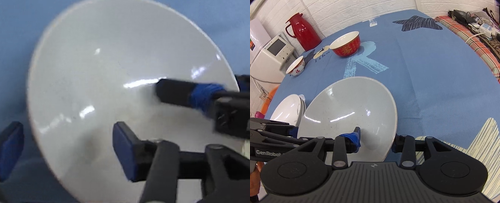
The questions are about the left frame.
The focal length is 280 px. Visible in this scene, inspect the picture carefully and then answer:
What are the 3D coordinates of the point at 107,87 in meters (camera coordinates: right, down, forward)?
(-0.012, -0.010, 0.186)

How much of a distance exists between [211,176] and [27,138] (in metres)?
0.142

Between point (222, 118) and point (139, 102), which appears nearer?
point (222, 118)

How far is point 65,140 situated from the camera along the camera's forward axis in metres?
0.154

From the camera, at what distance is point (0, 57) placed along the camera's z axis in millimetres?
199

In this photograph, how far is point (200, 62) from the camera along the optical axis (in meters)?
0.199

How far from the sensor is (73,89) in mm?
169

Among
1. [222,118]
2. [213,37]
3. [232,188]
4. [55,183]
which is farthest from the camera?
[213,37]

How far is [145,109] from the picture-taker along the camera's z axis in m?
0.199

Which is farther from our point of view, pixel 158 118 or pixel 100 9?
pixel 158 118

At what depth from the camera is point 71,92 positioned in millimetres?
167

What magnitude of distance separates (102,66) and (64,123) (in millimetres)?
48

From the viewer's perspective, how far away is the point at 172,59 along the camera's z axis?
0.658 ft

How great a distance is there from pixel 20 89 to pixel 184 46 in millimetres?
126

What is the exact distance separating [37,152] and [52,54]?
0.246 ft

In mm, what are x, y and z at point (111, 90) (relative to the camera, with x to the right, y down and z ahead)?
(-9, -8, 188)

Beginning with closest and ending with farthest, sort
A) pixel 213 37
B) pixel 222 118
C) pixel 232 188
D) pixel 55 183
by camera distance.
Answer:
pixel 232 188 → pixel 222 118 → pixel 55 183 → pixel 213 37

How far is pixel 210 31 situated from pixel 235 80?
137mm

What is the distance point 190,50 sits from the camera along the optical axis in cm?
19.9

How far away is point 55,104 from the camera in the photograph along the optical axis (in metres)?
0.155

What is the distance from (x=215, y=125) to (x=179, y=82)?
0.040m

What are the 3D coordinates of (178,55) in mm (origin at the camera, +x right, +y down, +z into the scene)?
(40, -32, 200)

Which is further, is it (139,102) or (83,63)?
(139,102)
